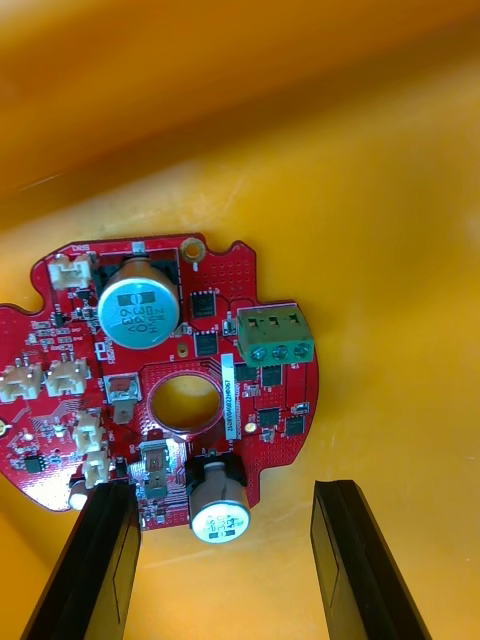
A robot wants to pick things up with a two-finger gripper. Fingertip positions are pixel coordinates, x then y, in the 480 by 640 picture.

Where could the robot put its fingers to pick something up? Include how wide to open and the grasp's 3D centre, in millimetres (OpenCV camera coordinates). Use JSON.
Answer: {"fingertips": [[266, 271], [272, 380]], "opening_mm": 30, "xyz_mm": [10, 5, 98]}

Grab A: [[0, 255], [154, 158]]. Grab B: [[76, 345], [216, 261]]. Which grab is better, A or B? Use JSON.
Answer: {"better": "B", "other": "misses"}

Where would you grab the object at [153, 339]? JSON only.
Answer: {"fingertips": [[112, 208], [125, 369]]}

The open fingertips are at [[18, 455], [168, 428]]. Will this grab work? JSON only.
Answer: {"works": true}

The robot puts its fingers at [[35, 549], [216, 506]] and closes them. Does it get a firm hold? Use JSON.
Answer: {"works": false, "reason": "misses"}

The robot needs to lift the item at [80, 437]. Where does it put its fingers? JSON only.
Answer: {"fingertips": [[41, 453], [148, 435]]}

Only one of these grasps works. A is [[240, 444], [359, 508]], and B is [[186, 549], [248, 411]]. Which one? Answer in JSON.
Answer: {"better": "B", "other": "slips"}

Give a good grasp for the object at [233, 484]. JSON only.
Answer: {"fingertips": [[149, 499], [282, 475]]}

